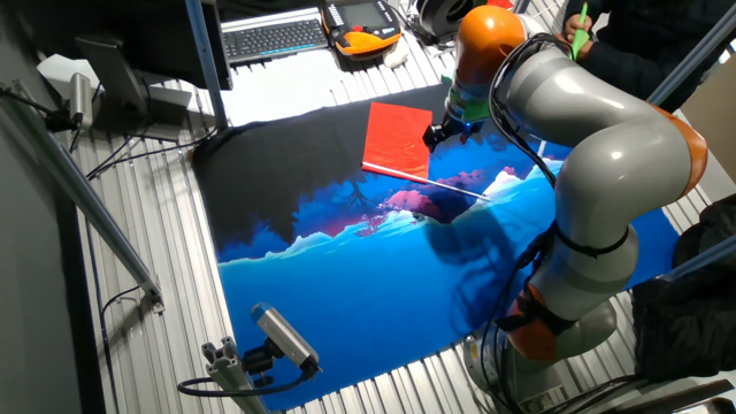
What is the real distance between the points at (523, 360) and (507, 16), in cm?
64.4
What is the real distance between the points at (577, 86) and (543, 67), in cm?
6.8
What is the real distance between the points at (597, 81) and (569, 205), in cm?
22.4
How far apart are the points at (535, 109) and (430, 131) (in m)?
0.415
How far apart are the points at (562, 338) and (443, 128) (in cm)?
55.1
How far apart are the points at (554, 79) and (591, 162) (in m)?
0.186
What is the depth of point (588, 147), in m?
0.733
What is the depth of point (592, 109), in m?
0.812
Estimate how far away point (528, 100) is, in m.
0.859
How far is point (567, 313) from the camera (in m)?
0.902
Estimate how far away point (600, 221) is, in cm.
73.7
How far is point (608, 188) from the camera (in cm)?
70.1
